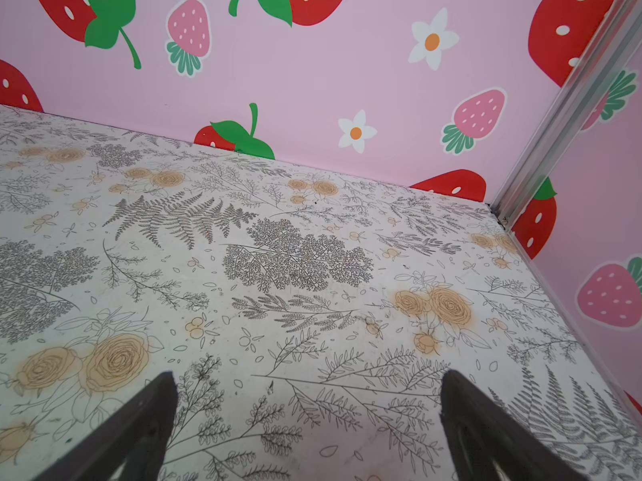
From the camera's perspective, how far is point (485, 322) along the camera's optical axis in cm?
26.6

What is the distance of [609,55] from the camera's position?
33.7cm

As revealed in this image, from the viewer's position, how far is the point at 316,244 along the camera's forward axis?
0.305 meters

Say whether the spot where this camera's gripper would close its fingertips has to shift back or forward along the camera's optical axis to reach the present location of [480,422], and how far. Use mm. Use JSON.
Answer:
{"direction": "back", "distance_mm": 19}

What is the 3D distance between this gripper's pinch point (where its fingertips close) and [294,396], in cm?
10.5

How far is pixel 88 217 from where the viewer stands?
27.4 centimetres

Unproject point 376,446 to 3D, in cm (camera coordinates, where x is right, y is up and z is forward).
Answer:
(3.4, -12.1, 17.4)

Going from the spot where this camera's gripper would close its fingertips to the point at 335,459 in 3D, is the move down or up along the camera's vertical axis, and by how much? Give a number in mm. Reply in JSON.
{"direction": "down", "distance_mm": 74}

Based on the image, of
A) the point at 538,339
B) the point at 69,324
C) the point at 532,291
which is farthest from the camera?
the point at 532,291

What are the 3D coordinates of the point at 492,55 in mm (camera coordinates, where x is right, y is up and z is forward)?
(231, 234, 369)

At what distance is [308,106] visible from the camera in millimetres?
426

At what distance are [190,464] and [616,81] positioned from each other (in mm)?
560

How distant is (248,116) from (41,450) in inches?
16.85

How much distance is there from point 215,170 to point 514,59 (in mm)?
435

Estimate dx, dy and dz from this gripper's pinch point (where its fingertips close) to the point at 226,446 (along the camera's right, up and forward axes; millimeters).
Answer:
(-50, -65, 64)

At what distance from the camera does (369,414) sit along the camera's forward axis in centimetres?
18.7

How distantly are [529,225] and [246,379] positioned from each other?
0.472 meters

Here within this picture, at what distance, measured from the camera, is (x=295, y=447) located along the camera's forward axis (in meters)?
0.165

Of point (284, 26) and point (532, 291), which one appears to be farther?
point (284, 26)

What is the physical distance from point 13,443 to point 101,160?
32.6 cm

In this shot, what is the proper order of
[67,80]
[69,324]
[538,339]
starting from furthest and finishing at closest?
[67,80] > [538,339] > [69,324]

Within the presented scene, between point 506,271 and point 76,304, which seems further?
point 506,271

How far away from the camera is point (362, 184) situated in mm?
430

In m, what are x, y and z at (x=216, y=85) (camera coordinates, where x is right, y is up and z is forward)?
(-0.168, 0.233, 0.421)

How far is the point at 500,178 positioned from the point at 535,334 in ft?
0.940

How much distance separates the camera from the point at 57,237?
24.8 cm

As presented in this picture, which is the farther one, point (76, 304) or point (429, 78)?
point (429, 78)
